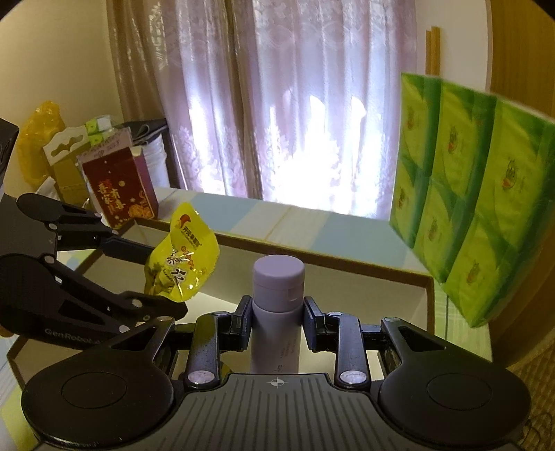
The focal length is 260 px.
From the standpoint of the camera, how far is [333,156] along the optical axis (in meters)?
1.251

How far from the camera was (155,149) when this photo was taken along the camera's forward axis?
4.307 ft

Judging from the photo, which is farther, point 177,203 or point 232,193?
point 232,193

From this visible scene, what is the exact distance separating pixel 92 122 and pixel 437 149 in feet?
4.959

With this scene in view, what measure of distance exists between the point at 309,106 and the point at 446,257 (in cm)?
108.2

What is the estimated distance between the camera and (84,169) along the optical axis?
36.0 centimetres

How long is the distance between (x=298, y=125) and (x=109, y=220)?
1045mm

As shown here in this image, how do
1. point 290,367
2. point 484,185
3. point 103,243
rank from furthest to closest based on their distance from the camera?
point 484,185 > point 103,243 > point 290,367

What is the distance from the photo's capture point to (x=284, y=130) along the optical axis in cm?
125.2

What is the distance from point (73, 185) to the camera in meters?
0.898

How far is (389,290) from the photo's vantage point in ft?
0.675

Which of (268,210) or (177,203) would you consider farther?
(177,203)

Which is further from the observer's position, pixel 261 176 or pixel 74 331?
pixel 261 176

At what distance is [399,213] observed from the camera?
0.390 meters

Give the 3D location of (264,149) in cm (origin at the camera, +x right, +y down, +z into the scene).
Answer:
(-6.9, -47.2, 129.8)

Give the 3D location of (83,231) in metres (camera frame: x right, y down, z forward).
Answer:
(-0.148, -0.006, 0.157)

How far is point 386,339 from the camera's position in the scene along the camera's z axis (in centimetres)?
7.9

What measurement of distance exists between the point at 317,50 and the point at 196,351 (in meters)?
1.255

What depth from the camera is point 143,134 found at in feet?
3.982

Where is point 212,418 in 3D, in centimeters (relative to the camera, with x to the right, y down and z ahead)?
(-1.3, 3.7, 4.3)

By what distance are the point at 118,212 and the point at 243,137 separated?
992 mm

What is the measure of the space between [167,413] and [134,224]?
30.7 cm

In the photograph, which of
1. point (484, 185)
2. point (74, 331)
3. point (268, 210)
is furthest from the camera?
point (268, 210)
